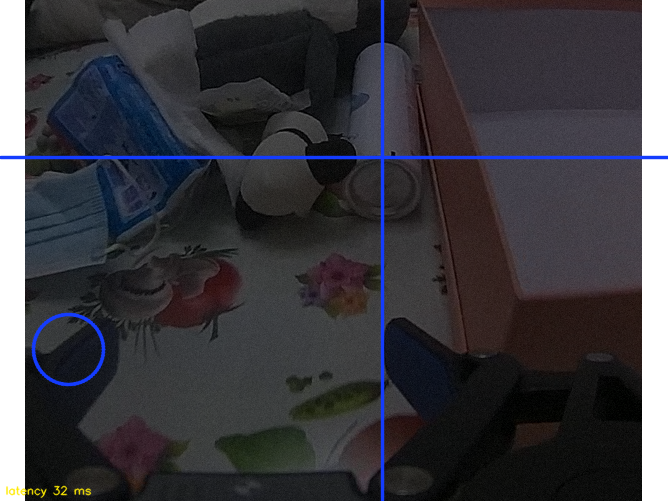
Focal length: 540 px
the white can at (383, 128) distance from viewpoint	39.1cm
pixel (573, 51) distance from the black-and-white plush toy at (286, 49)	27.5cm
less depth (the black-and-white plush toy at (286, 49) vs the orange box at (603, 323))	The orange box
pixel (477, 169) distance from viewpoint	24.7cm
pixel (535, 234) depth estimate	37.5cm
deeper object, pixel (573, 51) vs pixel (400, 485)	Pixel (573, 51)
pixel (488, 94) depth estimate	48.6cm
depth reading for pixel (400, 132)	39.1cm
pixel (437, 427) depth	8.0cm
